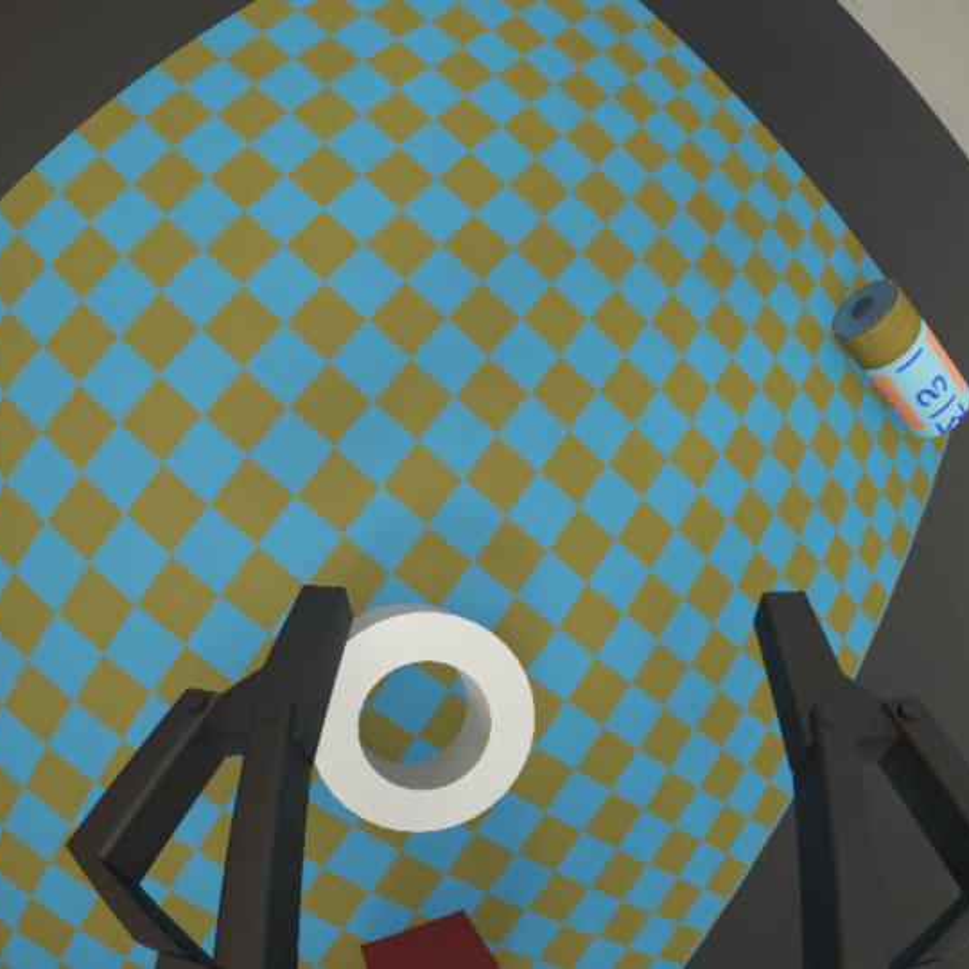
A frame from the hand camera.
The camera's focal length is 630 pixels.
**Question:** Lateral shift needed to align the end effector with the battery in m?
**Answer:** 0.130 m to the right.

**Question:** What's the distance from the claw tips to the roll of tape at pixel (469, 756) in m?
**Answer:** About 0.054 m.

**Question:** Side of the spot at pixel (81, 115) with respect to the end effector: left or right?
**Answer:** Left.

